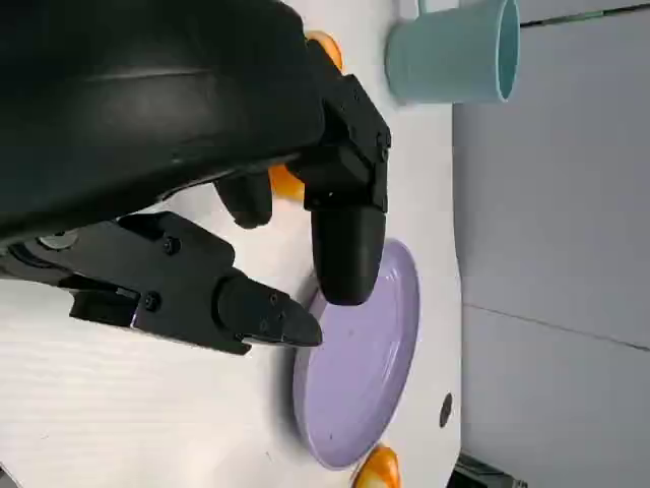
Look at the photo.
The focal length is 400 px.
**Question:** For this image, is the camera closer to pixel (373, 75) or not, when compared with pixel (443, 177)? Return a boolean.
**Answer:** true

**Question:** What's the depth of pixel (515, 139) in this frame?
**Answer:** Depth: 45.6 cm.

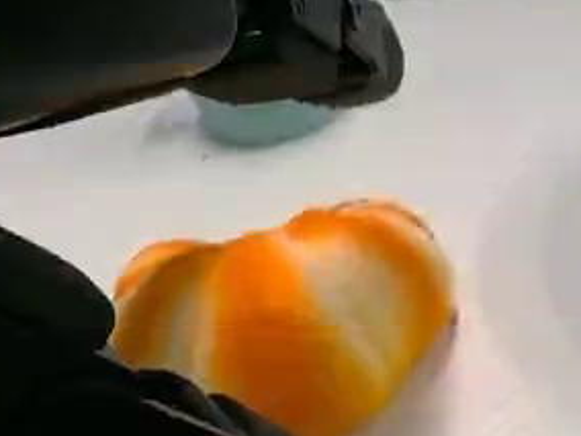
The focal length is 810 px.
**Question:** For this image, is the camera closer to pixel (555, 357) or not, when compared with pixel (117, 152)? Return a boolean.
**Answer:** true

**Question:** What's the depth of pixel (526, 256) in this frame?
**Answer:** Depth: 25.5 cm.

